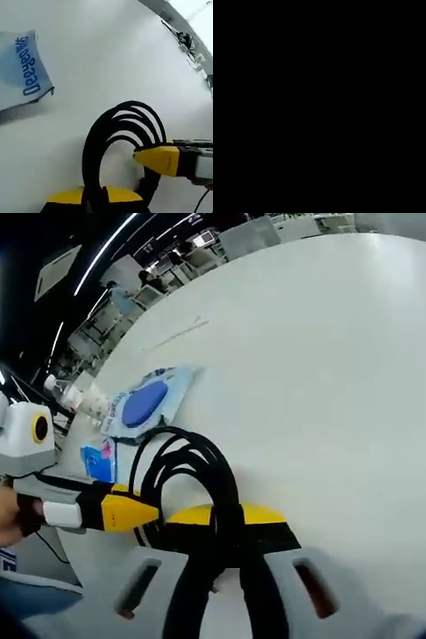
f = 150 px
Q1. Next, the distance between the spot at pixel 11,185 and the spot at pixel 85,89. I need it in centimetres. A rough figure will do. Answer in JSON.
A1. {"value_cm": 13}

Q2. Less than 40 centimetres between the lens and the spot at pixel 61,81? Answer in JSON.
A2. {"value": true}

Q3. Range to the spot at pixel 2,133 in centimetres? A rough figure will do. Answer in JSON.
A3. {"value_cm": 11}

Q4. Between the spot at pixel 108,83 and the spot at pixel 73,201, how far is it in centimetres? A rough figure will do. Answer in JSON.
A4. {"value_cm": 17}

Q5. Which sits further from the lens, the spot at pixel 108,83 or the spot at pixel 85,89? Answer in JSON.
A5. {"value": "spot at pixel 108,83"}

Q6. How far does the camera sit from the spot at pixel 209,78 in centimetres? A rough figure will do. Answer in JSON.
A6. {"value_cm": 104}

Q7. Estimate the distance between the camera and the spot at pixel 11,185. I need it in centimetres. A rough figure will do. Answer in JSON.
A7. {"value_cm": 9}

